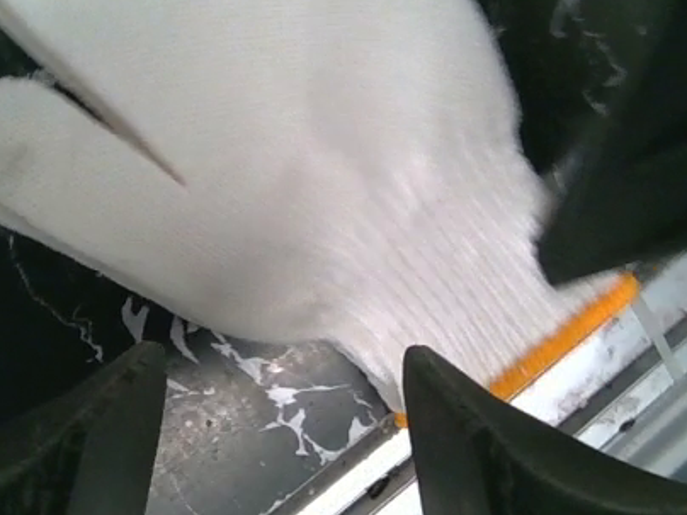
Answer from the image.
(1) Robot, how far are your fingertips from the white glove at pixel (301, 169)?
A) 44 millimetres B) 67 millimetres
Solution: B) 67 millimetres
